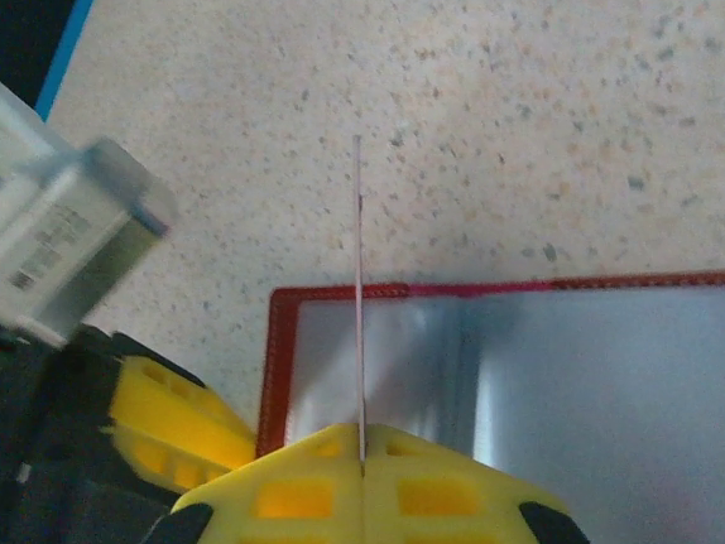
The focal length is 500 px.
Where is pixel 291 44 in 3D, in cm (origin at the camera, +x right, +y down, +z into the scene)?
(-3.5, -11.0, 23.7)

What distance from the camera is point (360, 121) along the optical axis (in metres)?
0.191

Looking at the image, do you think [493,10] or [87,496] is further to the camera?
[493,10]

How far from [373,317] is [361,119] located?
3.18 inches

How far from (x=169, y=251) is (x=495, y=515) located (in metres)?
0.235

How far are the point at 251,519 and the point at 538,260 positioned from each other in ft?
0.330

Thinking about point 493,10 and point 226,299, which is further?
point 226,299

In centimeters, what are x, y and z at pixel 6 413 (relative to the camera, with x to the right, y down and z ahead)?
(-8.1, 3.2, 11.1)

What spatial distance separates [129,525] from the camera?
0.112 metres

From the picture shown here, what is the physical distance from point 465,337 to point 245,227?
12.3 centimetres

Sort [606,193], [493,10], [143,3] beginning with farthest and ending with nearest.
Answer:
[143,3] > [493,10] > [606,193]

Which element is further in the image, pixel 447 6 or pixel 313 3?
pixel 313 3

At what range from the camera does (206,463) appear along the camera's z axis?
0.463 feet

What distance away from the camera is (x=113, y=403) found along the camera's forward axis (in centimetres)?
15.3

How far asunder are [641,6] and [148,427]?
0.191 metres

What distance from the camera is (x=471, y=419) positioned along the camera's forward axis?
13.1 centimetres

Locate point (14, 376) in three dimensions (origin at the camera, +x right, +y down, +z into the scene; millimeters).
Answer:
(-88, 26, 123)

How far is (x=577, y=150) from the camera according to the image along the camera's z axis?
0.134 m

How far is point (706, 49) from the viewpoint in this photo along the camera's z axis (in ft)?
0.392

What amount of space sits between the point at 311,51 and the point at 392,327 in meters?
0.142

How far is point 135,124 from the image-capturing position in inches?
13.11

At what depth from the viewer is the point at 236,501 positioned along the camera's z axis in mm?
64

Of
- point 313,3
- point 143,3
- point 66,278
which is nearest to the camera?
point 66,278
